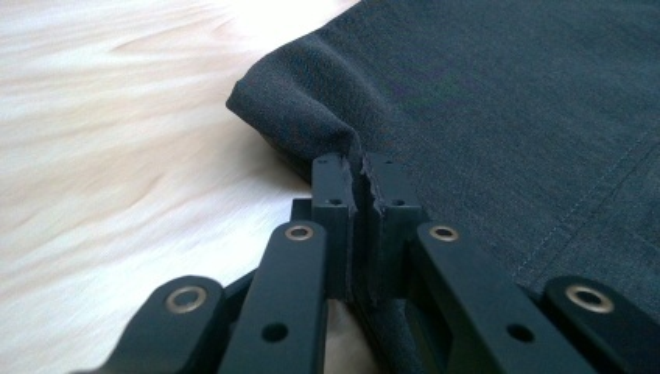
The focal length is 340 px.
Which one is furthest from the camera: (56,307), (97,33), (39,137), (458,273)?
(97,33)

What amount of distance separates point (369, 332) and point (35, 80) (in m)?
0.147

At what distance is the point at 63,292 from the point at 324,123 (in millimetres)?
90

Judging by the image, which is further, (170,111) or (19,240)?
(170,111)

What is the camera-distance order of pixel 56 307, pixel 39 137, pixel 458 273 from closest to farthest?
1. pixel 458 273
2. pixel 56 307
3. pixel 39 137

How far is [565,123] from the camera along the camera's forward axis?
136mm

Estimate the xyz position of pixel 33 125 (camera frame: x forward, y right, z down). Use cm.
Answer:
(11.7, -10.3, -2.2)

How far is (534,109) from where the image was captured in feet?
0.453

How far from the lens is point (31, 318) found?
9.3 centimetres

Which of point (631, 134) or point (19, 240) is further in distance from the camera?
point (631, 134)

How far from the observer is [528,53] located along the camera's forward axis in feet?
0.520

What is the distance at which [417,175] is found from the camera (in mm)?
110

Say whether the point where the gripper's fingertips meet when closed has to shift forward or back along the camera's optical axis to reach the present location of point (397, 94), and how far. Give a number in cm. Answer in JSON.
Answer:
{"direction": "forward", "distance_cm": 2.1}

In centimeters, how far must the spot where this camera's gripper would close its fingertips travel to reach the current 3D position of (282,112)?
2.7

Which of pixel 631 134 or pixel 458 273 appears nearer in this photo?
pixel 458 273

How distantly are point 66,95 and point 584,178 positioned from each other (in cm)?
19.0

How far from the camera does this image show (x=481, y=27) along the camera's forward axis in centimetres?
16.2

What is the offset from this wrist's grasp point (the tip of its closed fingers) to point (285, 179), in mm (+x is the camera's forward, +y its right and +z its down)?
(7, -20, 2)

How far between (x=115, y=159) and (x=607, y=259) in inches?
6.37

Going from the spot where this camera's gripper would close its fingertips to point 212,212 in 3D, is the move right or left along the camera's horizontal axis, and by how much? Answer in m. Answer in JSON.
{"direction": "left", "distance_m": 0.043}

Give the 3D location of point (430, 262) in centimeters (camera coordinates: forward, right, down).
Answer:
(6.6, 2.0, 1.5)

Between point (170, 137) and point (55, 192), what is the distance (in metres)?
0.039

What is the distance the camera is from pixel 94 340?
0.092 m

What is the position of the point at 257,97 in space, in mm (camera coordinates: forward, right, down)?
(99, -21, -26)

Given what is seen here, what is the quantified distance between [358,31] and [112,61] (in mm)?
99

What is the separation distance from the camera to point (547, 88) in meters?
0.147

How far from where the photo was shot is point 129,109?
0.403 feet
